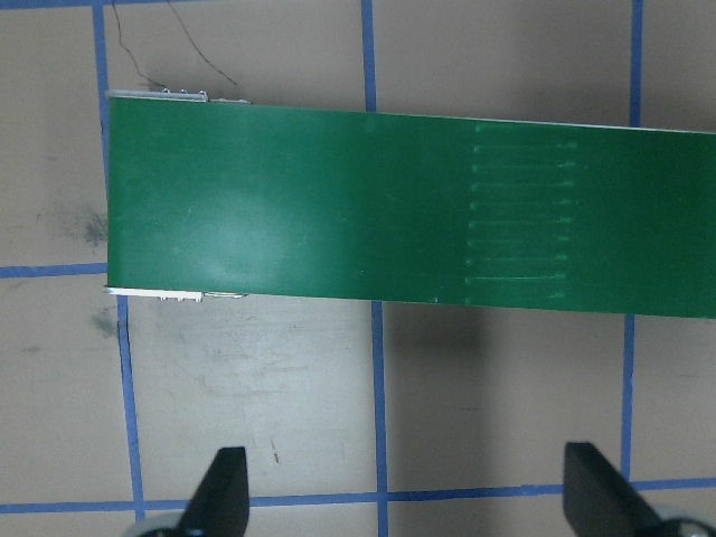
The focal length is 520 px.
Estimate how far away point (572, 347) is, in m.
0.503
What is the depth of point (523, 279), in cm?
42.2
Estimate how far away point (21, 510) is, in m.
0.515
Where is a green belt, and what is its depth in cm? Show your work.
Pixel: (336, 200)
Opposite edges: (407, 300), (417, 116)
Span in pixels = √((417 - 407)² + (300 - 116)²) = 184 px
Real span ≈ 14.8 cm
Depth = focal length · real span / span in pixels = 520 · 14.8 / 184 = 41.8 cm
